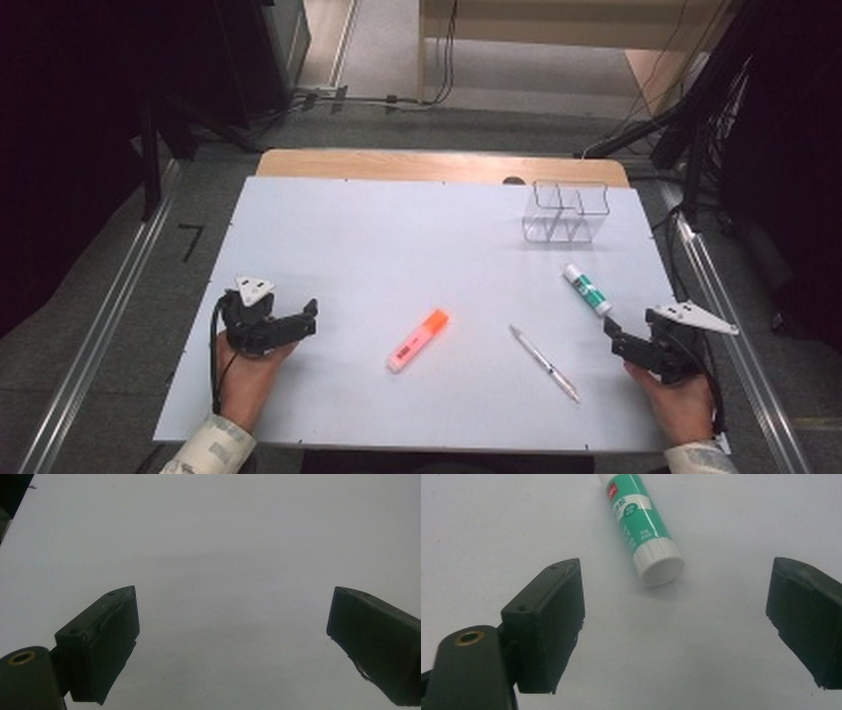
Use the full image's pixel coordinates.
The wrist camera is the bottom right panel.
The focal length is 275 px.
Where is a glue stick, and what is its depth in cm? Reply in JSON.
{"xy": [640, 517], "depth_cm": 15.4}
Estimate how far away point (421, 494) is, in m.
0.20
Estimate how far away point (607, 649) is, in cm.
13.9
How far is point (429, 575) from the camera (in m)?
0.16
